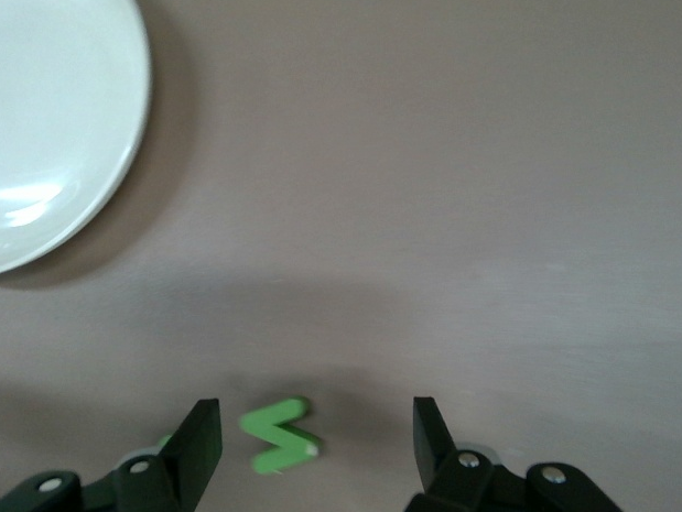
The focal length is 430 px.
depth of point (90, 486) 0.11 meters
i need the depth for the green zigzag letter 0.21 meters
